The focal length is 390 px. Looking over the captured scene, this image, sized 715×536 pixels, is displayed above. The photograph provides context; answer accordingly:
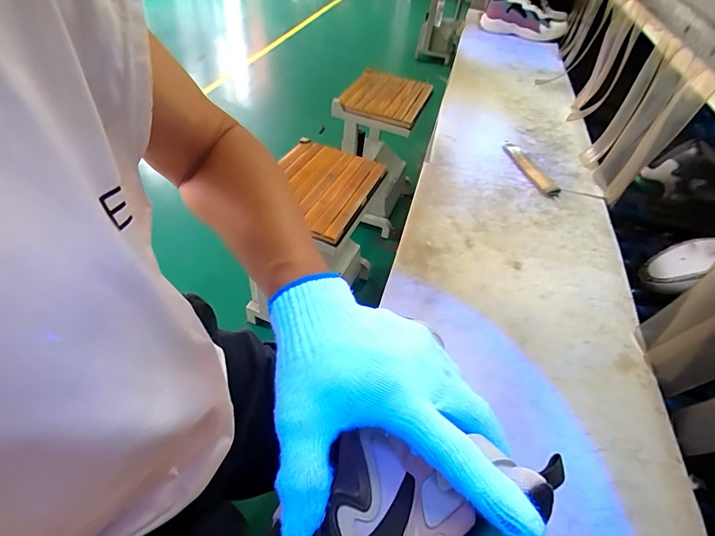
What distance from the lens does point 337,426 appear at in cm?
23.9

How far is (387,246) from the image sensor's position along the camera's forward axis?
162.0 cm

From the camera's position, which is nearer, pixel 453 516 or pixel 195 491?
pixel 453 516

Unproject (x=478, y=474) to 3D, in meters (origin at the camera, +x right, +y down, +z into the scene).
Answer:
(0.062, 0.106, 0.203)

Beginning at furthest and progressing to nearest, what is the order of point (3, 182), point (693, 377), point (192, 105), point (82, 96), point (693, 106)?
point (693, 106)
point (693, 377)
point (192, 105)
point (82, 96)
point (3, 182)

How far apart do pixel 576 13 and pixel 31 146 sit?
156.2 cm

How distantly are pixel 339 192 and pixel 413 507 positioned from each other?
1.013 meters

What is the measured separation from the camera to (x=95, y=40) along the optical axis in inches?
9.32

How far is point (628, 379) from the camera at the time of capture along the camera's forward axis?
40.6 cm

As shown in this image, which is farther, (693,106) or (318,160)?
(318,160)

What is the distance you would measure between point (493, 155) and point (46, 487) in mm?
733

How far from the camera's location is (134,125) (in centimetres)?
28.1

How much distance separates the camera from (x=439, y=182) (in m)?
0.641

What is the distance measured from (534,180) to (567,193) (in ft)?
0.177

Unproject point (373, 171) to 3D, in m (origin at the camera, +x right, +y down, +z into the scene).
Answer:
(0.047, -0.276, 1.124)

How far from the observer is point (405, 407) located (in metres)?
0.226

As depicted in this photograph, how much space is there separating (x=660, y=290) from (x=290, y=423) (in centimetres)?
56.9

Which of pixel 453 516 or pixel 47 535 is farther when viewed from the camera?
pixel 47 535

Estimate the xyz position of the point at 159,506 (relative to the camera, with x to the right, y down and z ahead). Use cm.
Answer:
(-17.7, 21.4, 35.3)

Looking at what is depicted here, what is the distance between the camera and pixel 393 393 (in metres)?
0.232

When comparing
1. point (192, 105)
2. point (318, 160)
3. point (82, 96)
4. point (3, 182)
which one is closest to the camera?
point (3, 182)

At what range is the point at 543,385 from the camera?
0.395m

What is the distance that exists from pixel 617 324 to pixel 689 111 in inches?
11.44
